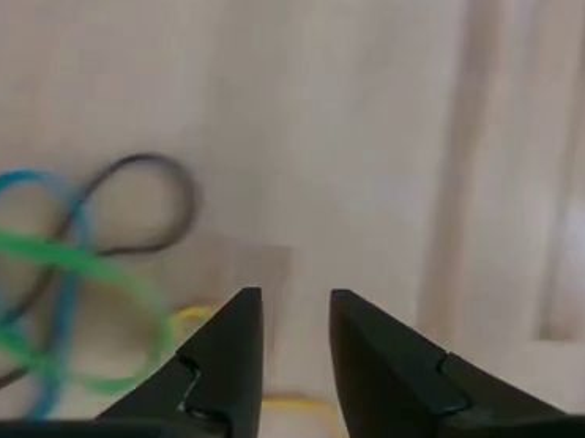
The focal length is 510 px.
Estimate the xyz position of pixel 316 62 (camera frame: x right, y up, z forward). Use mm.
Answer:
(7, 45, 151)

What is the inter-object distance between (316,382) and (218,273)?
45 millimetres

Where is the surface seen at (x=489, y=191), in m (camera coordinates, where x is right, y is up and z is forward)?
(0.062, 0.009, 0.167)

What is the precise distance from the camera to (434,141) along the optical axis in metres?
0.162

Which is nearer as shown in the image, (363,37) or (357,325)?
(357,325)

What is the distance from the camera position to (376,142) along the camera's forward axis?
0.157 metres

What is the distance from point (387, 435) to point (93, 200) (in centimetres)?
9.7

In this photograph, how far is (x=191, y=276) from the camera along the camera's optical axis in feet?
0.471

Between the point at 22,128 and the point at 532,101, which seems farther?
the point at 532,101

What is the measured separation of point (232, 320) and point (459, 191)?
0.104 meters

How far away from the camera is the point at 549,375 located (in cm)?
17.6

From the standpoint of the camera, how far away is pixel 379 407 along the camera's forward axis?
3.15 inches

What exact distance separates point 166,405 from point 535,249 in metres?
0.148

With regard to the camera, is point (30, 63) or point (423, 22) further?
point (423, 22)

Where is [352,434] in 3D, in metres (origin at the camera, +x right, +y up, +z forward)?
(0.011, -0.039, 0.093)

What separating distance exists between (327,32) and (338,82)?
0.015 meters

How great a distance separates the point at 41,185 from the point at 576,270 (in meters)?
0.169

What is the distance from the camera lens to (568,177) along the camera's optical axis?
174 millimetres

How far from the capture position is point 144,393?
6.1 cm

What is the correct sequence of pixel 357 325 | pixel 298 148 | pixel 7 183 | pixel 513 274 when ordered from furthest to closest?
1. pixel 513 274
2. pixel 298 148
3. pixel 7 183
4. pixel 357 325

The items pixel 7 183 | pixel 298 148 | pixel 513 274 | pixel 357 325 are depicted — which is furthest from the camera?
pixel 513 274

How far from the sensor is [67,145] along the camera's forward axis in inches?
5.27

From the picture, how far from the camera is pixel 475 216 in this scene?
0.545ft
